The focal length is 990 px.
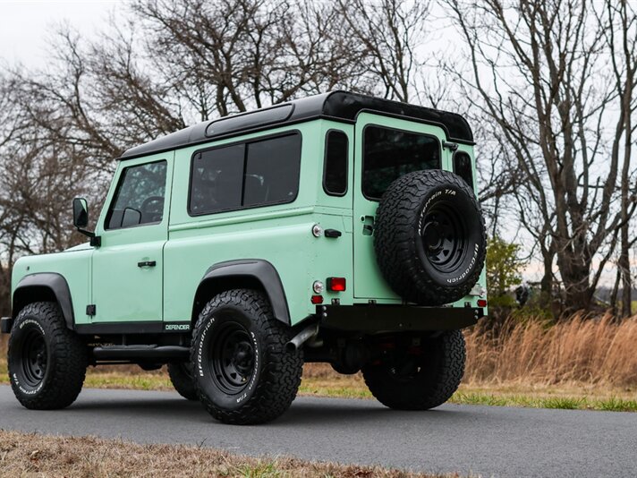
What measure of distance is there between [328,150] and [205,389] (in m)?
2.30

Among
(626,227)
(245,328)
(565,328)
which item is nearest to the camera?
(245,328)

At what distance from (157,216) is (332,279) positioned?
8.18 ft

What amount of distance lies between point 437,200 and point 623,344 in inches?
260

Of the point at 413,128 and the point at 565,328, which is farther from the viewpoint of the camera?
the point at 565,328

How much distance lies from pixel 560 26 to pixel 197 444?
14314 mm

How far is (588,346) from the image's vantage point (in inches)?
551

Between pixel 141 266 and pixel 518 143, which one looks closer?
pixel 141 266

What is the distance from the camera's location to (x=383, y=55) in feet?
72.5

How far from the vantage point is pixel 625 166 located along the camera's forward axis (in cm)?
1891

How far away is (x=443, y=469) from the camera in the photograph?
18.3 feet

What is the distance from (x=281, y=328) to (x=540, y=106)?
490 inches

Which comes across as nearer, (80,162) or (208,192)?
(208,192)

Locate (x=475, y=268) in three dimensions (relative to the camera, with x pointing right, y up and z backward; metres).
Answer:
(1.35, -0.25, -8.47)

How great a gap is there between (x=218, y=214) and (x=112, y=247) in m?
1.72

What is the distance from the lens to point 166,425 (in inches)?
330

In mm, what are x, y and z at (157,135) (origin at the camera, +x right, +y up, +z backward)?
(-3700, 2380, -22705)

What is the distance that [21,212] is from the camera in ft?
107

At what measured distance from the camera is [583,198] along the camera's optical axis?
19238 millimetres

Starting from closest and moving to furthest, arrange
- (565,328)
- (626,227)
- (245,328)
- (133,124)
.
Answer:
(245,328), (565,328), (626,227), (133,124)

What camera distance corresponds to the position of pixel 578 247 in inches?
744

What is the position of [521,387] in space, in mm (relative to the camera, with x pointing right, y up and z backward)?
(2679, -1958, -13049)

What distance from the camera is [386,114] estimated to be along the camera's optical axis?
340 inches
